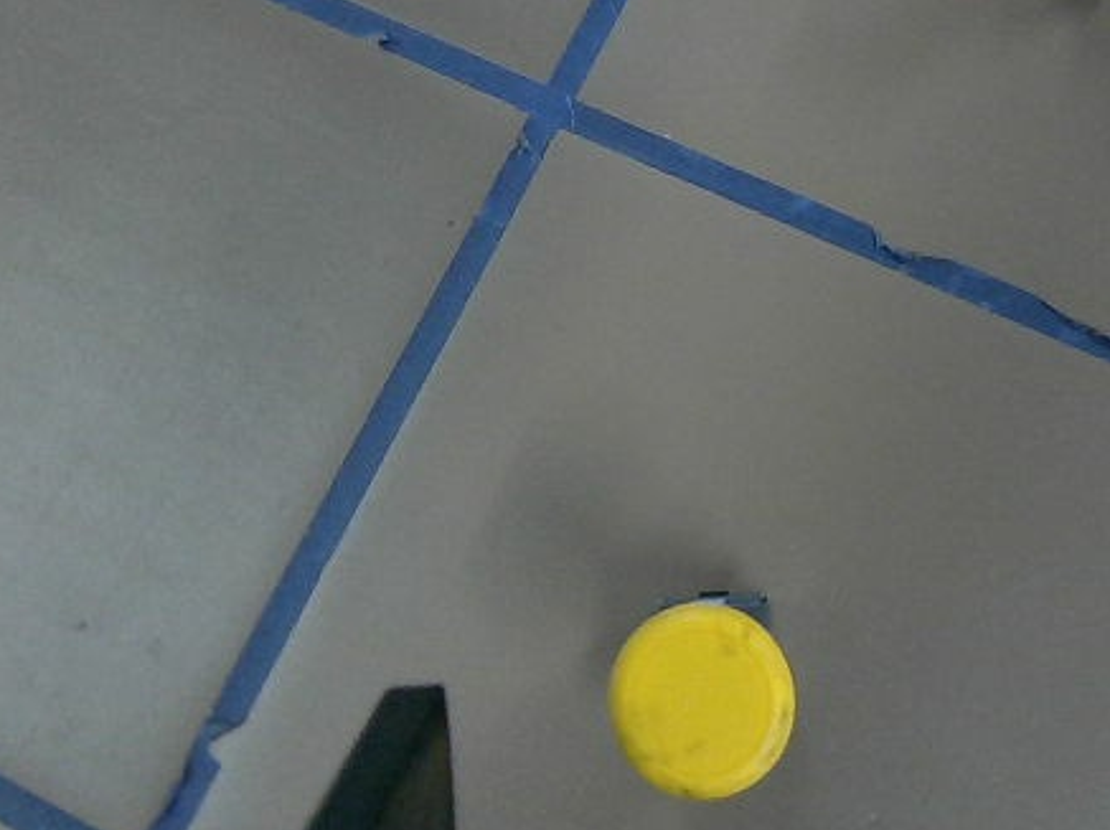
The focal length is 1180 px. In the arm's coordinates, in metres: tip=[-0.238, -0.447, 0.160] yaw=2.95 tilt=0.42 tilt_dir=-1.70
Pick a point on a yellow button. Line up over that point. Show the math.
Yellow button: at (699, 699)
Spot straight below the gripper: (787, 691)
Error right in the picture: about -0.017 m
Error up in the picture: about 0.000 m
Picture right, in the arm's axes = (cos(yaw), sin(yaw)) = (cos(2.95), sin(2.95)) = (-0.982, 0.190)
Picture up, in the arm's axes = (-sin(yaw), cos(yaw)) = (-0.190, -0.982)
Move = error right * picture right + error up * picture up = -0.017 * (-0.982, 0.190) + 0.000 * (-0.190, -0.982) = (0.017, -0.003) m
New position = tip + move = (-0.238, -0.447) + (0.017, -0.003) = (-0.221, -0.450) m
Length of the move = sqrt(0.017^2 + (-0.003)^2) = 0.017 m
Lined up before the move (within 0.02 m)? 0.017 < 0.02, so yes
